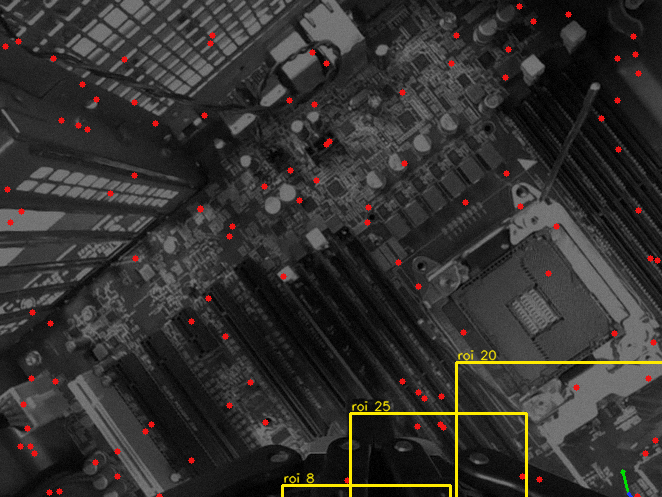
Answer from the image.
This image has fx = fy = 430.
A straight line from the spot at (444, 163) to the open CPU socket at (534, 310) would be 0.080 metres long.
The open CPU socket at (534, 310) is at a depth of 0.196 metres.
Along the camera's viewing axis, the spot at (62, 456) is 0.223 metres out.
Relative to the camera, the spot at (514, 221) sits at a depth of 0.191 metres.
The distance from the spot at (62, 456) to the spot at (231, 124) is 0.194 metres.
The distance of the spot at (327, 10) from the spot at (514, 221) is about 0.121 metres.
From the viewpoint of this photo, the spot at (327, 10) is 0.173 metres away.
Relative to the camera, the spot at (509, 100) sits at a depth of 0.183 metres.
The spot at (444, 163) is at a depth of 0.198 metres.
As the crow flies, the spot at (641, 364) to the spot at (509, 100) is 0.131 metres.
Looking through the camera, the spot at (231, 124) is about 0.194 metres away.
